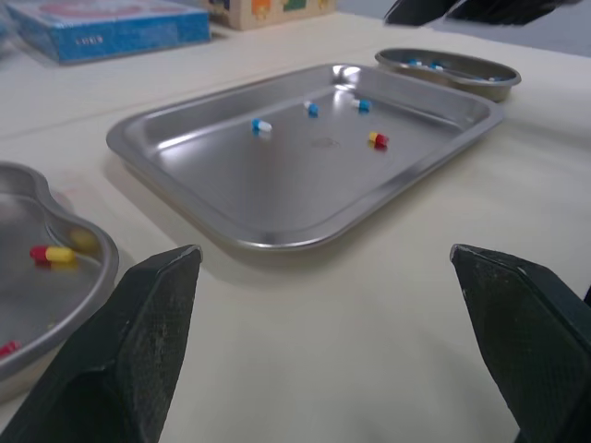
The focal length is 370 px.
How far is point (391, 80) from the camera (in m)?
0.392
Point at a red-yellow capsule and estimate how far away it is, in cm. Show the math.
Position in the image: (43, 254)
Opposite edges: (30, 254), (74, 254)
Apparent size = 74 − 30 = 44 px
Real size ≈ 2.1 cm
Depth = focal length × real size ÷ apparent size = 370 × 2.1 ÷ 44 = 17.7 cm
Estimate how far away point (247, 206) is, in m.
0.224
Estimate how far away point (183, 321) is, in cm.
8.6
